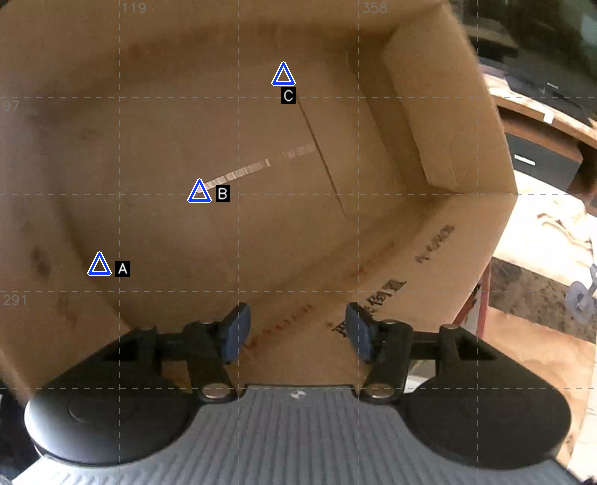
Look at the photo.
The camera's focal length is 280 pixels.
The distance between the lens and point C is 195 mm.
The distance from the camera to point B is 166 mm.
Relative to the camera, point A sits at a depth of 131 mm.
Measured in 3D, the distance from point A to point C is 191 mm.
